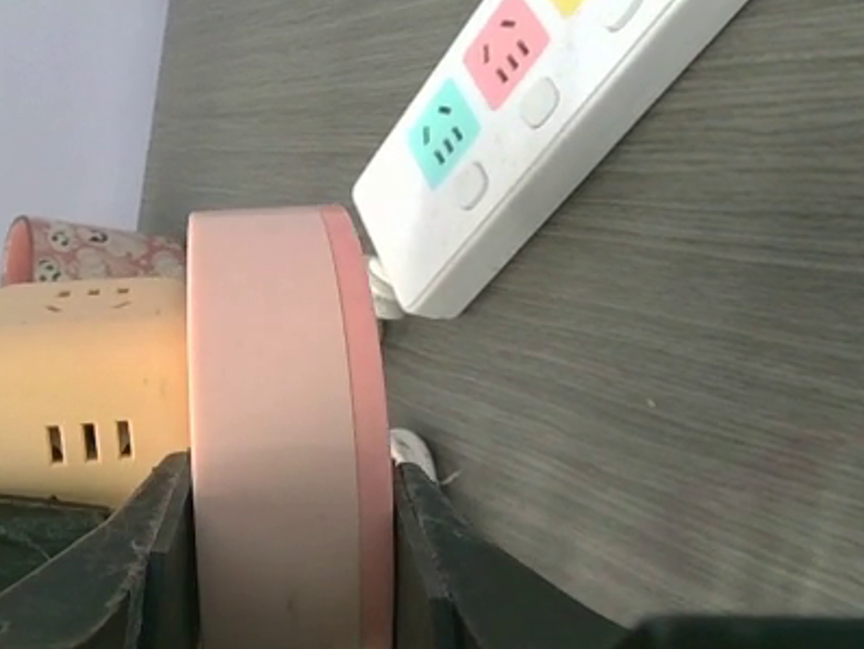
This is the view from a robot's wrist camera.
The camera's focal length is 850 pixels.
### In the camera's view, should the gripper head right or left to get from the yellow cube adapter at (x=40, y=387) to the socket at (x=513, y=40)?
right

### Tap the yellow cube adapter on its side nearest the socket. Does it scoot left or right as the camera sees it?
left

